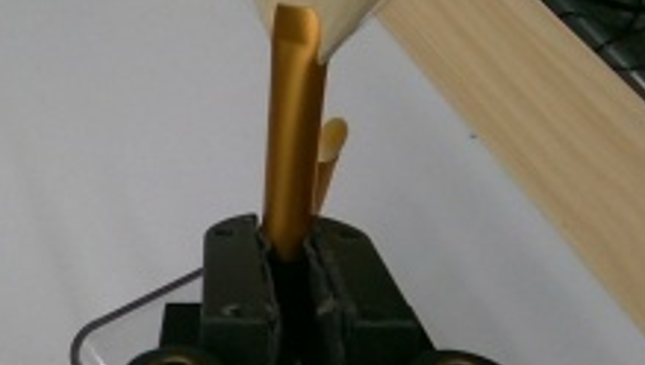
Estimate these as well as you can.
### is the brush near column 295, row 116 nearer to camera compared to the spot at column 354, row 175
Yes

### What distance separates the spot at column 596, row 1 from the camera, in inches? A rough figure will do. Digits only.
64

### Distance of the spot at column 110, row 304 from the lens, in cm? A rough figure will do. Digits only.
24

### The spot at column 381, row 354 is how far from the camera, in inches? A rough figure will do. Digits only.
3

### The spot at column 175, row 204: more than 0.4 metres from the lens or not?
No

